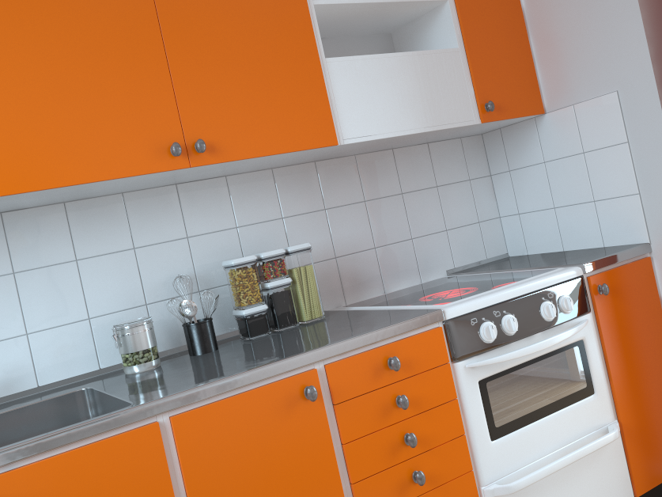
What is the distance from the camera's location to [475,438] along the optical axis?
2.05m

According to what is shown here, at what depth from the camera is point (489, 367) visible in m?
2.10

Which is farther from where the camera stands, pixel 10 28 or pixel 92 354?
pixel 92 354

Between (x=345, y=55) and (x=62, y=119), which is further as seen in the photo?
(x=345, y=55)

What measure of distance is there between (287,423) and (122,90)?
100cm

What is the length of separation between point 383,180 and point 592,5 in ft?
3.18

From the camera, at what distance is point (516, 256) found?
10.1ft

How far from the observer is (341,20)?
2.53 m

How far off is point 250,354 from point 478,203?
149cm

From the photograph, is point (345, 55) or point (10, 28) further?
point (345, 55)

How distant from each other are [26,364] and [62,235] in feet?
1.32

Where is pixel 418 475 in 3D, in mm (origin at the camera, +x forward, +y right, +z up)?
(1901, 233, -605)

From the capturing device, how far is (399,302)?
2.36 metres

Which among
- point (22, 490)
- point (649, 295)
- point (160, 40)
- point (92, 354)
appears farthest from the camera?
point (649, 295)

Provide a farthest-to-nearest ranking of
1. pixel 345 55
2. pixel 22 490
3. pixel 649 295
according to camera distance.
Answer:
1. pixel 345 55
2. pixel 649 295
3. pixel 22 490

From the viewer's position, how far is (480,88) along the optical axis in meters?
2.62

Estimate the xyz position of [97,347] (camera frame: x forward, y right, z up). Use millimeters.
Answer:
(2157, -727, -310)

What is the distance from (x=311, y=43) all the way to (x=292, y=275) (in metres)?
0.76

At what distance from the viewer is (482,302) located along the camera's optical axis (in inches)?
83.0

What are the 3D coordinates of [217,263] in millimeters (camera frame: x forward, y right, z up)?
(2392, -391, -53)

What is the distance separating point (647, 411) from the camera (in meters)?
2.45

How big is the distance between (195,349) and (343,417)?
55cm

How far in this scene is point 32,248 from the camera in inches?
81.9
